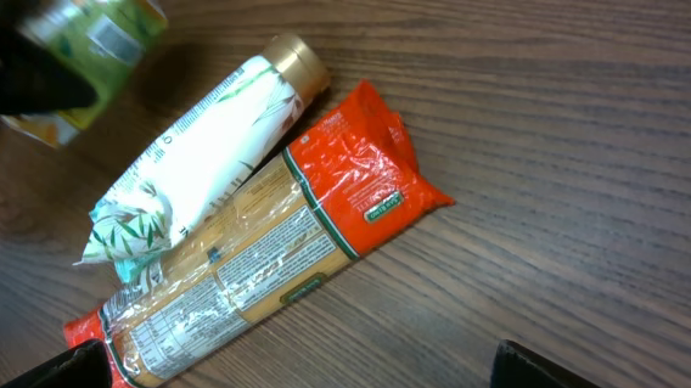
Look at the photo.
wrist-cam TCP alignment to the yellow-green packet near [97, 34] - Left 13.8 centimetres, then up 7.4 centimetres.
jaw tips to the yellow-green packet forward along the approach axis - 22.1 centimetres.
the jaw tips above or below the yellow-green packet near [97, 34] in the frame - Below.
